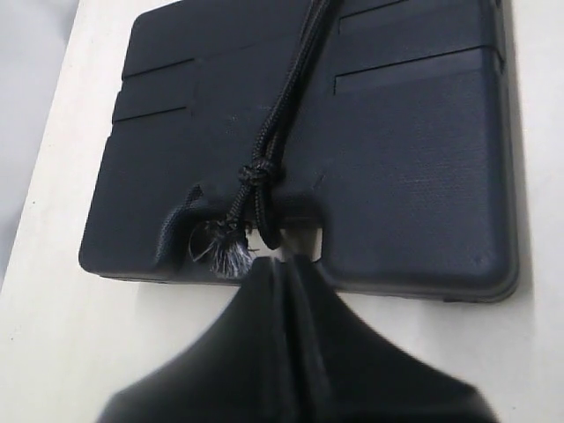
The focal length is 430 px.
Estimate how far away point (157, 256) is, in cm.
26.3
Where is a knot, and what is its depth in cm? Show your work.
Position in the image: (261, 174)
Endpoints: (239, 177), (277, 167)
Size in the image = √((277 - 239)² + (177 - 167)²) = 39 px
True size ≈ 2.1 cm
Distance from the camera = focal length · true size / size in the image = 430 · 2.1 / 39 = 23.2 cm
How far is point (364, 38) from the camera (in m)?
0.235
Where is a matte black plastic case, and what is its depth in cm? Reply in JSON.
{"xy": [398, 159], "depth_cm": 20.4}
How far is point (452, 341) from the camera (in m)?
0.217
